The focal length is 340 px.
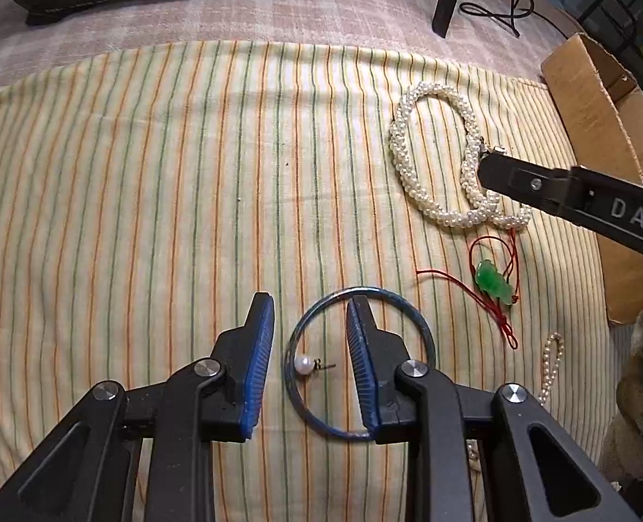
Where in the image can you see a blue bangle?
(410, 310)

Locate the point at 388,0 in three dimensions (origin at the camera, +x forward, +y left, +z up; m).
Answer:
(0.213, -0.059, 0.212)

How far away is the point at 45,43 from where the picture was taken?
5.13 inches

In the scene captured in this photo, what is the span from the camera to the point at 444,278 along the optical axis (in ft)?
0.535

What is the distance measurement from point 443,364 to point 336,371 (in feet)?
0.178

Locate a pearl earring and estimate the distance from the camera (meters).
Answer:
(305, 363), 0.137 meters

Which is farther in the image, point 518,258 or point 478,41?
point 478,41

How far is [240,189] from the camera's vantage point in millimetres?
146

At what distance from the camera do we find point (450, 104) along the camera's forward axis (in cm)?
19.3

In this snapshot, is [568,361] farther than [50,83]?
Yes

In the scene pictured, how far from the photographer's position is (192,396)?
0.224 ft

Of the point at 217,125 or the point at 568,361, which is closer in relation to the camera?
the point at 217,125

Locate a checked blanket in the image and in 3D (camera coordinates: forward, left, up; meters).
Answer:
[360, 6], at (0.201, -0.033, 0.191)

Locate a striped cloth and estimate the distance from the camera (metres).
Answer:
(142, 212), 0.132 metres

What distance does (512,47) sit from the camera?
24.7 centimetres

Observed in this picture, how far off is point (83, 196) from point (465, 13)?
348 mm

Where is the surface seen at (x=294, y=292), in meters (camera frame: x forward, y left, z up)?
(0.144, 0.011, -0.014)

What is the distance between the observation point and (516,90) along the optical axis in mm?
222

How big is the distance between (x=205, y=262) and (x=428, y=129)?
14.5 centimetres

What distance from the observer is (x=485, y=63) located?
8.73 inches

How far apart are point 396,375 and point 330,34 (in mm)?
205
